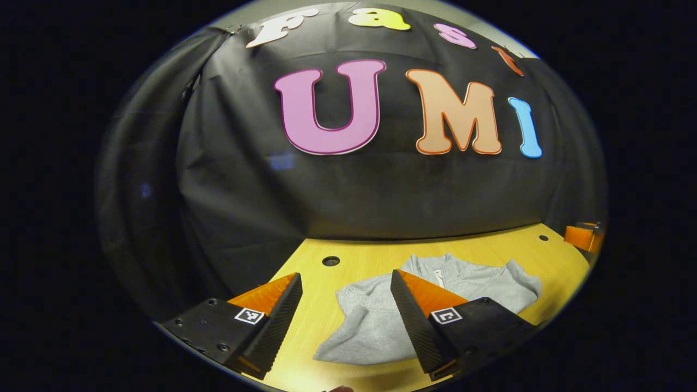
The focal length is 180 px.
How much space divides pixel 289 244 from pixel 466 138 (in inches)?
27.36

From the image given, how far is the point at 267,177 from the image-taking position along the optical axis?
474 millimetres

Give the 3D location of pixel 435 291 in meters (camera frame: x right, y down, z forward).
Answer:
(0.060, 0.072, 0.094)

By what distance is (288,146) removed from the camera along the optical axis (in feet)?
1.460

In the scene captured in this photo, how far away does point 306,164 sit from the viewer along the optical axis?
46.2 centimetres

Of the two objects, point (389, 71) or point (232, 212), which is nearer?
point (389, 71)

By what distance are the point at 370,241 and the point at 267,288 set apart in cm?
53.7

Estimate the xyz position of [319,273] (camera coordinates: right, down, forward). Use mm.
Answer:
(-82, 241, 455)

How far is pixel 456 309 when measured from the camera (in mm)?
61

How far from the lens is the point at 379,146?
42.5 cm

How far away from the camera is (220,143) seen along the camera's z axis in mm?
413

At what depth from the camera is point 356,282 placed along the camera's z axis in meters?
0.400

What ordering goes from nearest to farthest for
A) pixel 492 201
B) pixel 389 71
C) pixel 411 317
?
pixel 411 317 < pixel 389 71 < pixel 492 201

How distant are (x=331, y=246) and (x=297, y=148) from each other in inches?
15.37

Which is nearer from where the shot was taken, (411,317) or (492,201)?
(411,317)

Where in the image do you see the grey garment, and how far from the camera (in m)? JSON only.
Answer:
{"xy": [375, 321], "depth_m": 0.256}

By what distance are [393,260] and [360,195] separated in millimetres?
246

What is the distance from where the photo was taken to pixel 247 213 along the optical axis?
1.641 feet

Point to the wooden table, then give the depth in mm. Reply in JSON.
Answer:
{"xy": [490, 245], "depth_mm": 458}
